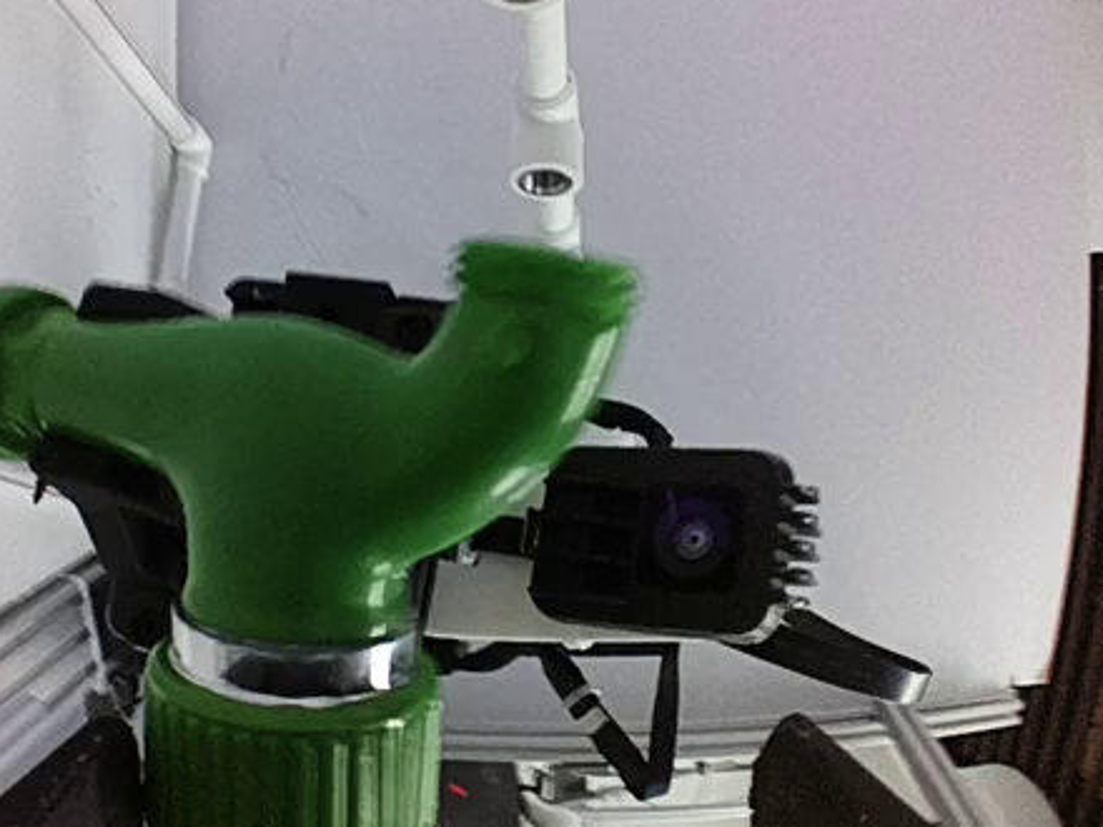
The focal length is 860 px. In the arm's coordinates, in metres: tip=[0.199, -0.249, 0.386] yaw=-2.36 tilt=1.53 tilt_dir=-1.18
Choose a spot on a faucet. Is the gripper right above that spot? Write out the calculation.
Faucet: pixel (304, 469)
Going straight down, the gripper lands at: (429, 761)
Error right in the picture: about -0.034 m
Error up in the picture: about 0.021 m
Picture right, in the arm's axes = (cos(yaw), sin(yaw)) = (cos(-2.36), sin(-2.36)) = (-0.710, -0.704)
Picture up, in the arm's axes = (-sin(yaw), cos(yaw)) = (0.704, -0.710)
Move = error right * picture right + error up * picture up = -0.034 * (-0.710, -0.704) + 0.021 * (0.704, -0.710) = (0.039, 0.009) m
Target = tip + move = (0.199, -0.249) + (0.039, 0.009) = (0.238, -0.240) m
Distance to move = sqrt(0.039^2 + 0.009^2) = 0.040 m
Lined up (within 0.02 m)? 0.040 >= 0.02, so no
